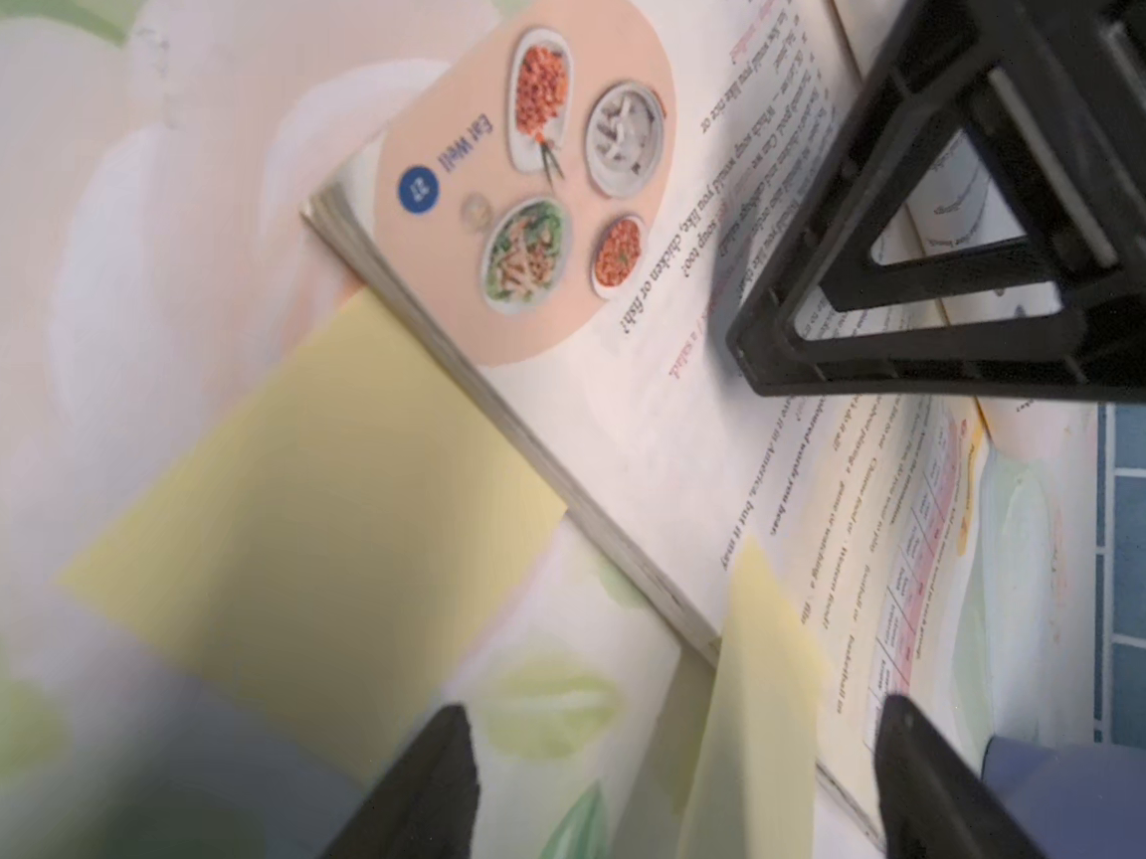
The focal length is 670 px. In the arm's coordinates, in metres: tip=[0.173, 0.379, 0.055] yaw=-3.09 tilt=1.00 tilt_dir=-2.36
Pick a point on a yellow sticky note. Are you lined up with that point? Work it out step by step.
Yellow sticky note: pixel (758, 708)
Spot straight below the gripper: (501, 663)
Gap right in the image ≈ 0.071 m
Gap up in the image ≈ -0.023 m
Image right, in the arm's axes = (cos(yaw), sin(yaw)) = (cos(-3.09), sin(-3.09)) = (-0.999, -0.052)
Image up, in the arm's axes = (-sin(yaw), cos(yaw)) = (0.052, -0.999)
Move = gap right × image right + gap up × image up = 0.071 × (-0.999, -0.052) + (-0.023) × (0.052, -0.999) = (-0.072, 0.019) m
Target = tip + move = (0.173, 0.379) + (-0.072, 0.019) = (0.101, 0.398) m
Length of the move = √((-0.072)² + 0.019²) = 0.074 m
Lined up (within 0.02 m)? 0.074 ≥ 0.02, so no
